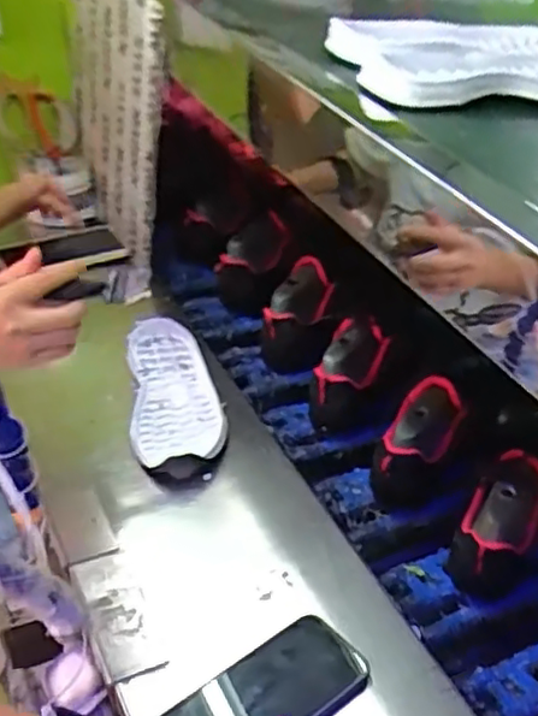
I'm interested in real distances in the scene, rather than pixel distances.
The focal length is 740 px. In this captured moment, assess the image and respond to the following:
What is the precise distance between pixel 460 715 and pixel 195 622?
23.8cm

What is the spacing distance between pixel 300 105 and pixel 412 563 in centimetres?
97.5

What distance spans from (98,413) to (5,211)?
487 millimetres

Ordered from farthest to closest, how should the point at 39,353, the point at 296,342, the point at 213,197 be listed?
1. the point at 213,197
2. the point at 296,342
3. the point at 39,353

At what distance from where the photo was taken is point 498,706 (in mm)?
577

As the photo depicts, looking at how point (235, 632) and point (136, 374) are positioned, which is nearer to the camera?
point (235, 632)

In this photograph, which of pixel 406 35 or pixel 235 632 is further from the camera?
pixel 406 35

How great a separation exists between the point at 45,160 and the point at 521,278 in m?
0.846

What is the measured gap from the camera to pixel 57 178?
135.9cm

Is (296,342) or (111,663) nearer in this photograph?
(111,663)

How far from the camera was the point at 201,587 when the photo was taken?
651mm

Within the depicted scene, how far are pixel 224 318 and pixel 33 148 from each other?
49.0 cm

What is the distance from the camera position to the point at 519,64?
2.516 feet

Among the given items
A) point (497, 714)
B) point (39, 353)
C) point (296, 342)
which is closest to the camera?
point (497, 714)

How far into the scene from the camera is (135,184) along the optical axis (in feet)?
3.810

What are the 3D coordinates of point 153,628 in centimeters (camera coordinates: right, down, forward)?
(-9.7, 23.2, 61.4)

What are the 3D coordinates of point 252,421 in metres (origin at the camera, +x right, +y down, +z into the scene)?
(-0.017, 0.086, 0.934)

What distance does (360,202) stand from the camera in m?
1.334

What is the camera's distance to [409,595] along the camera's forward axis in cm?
69.9

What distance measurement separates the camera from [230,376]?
102.8 centimetres

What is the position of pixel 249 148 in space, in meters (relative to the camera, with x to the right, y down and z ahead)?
(-0.025, -0.421, 1.702)

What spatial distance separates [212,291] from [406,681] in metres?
0.752

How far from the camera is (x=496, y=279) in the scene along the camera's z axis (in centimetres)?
96.3
